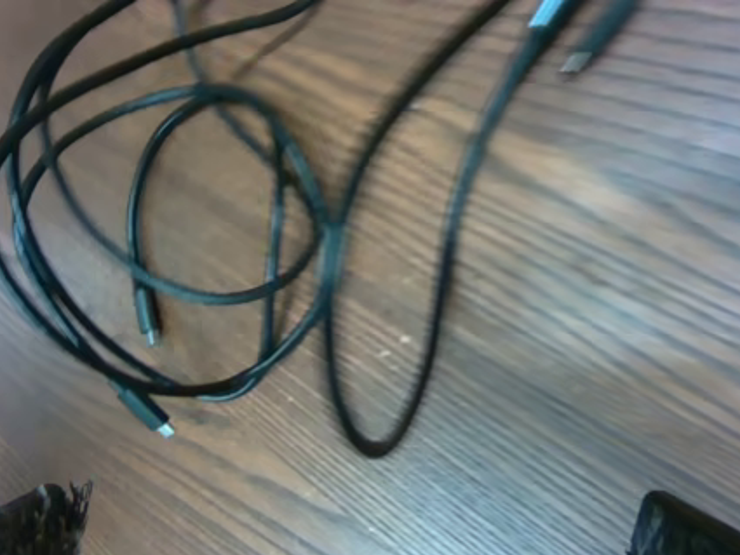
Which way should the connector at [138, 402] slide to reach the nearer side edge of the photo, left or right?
Left.
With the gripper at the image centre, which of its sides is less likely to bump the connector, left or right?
Right.
